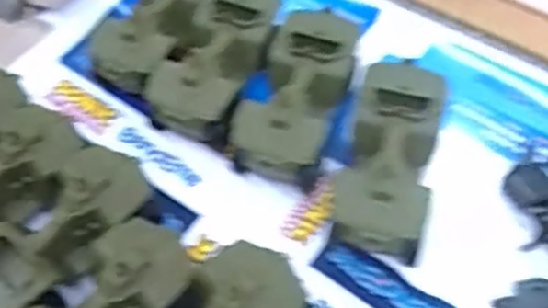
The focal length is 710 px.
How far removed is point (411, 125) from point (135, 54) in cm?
26.3

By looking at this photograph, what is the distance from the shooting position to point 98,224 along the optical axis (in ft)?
1.933

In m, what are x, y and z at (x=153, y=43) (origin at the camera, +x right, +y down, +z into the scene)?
(-0.115, -0.105, 0.665)

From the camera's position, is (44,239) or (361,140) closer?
(44,239)

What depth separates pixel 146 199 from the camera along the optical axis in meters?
0.601

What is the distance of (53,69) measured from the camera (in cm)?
74.8

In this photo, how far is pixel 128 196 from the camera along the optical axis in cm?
58.7

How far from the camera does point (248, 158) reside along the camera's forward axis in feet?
2.024

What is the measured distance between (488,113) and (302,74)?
18.9cm

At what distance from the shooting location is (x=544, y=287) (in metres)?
0.597

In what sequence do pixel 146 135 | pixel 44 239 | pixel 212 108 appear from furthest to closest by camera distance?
1. pixel 146 135
2. pixel 212 108
3. pixel 44 239

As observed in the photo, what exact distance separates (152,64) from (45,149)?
0.127m

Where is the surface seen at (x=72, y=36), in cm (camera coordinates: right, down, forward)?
(-22.1, -12.9, 76.1)

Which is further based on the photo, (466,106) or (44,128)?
(466,106)

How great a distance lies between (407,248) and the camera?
60.3cm

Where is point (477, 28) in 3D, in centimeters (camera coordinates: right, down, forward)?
(21.8, -13.6, 77.0)

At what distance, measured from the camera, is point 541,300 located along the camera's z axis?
590 mm

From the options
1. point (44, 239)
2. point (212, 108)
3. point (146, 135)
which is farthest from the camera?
point (146, 135)

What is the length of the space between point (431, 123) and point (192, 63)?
220 millimetres

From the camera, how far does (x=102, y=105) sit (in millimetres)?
715

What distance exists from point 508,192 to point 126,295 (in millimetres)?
342

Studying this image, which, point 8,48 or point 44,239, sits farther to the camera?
point 8,48

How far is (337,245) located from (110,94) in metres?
0.279
